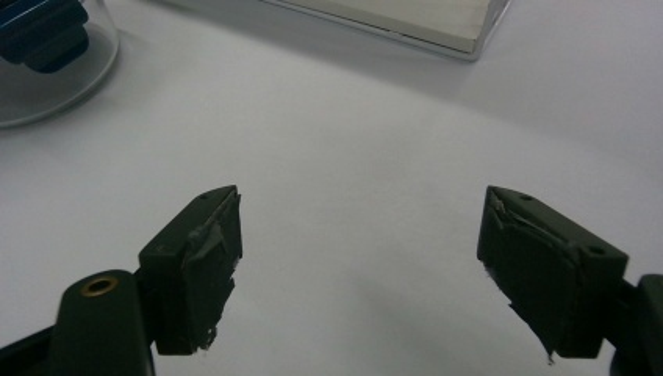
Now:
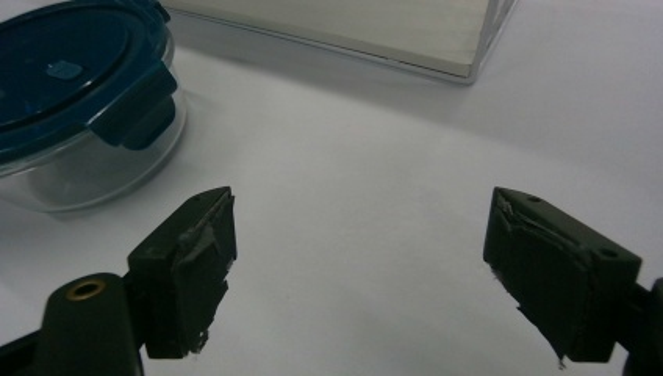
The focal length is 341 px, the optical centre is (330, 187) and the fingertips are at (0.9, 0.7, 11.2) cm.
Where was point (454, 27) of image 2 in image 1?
[459, 1]
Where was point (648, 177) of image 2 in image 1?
[650, 161]
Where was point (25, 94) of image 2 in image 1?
out of view
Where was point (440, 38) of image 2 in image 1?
[444, 11]
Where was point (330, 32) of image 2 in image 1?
[330, 0]
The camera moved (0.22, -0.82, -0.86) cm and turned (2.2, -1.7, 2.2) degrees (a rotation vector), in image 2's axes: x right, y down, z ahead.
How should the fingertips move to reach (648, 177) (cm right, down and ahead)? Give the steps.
Same point in image 1: (650, 161)
Lens distortion: small
Corrected for the turn = (650, 161) rotated by (-2.2, 1.7, -2.2) degrees = (668, 161)
Parallax in x = 668 - 648 = 20 px
Pixels from centre = 668 - 330 = 338 px
Depth = (focal length · move right - pixels from centre · move ahead) / parallax = (341 · 0.22 - 338 · (-0.86)) / 20 = (75.02 - (-290.68)) / 20 = 365.7 / 20 = 18.3 cm
Right of the camera = (x - centre x) · depth / focal length = (648 - 330) · 18.3 / 341 = 17.1 cm
Down from the camera = (y - centre y) · depth / focal length = (177 - 187) · 18.3 / 341 = -0.5 cm
From the fingertips = (right, down, depth) - fingertips = (17.1, -0.5, 18.3) - (0.9, 0.7, 11.2) = (16.2, -1.2, 7.1) cm
Between the fingers? no
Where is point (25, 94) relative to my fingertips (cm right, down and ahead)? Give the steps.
Same point in image 1: out of view, so can't triangulate
Depth by eye ≈ 16.6 cm
Right of the camera ≈ -15.0 cm
Down from the camera ≈ -4.6 cm
From the fingertips = (right, down, depth) - fingertips = (-15.0, -4.6, 16.6) - (0.9, 0.7, 11.2) = (-15.9, -5.3, 5.4) cm
Between the fingers? no
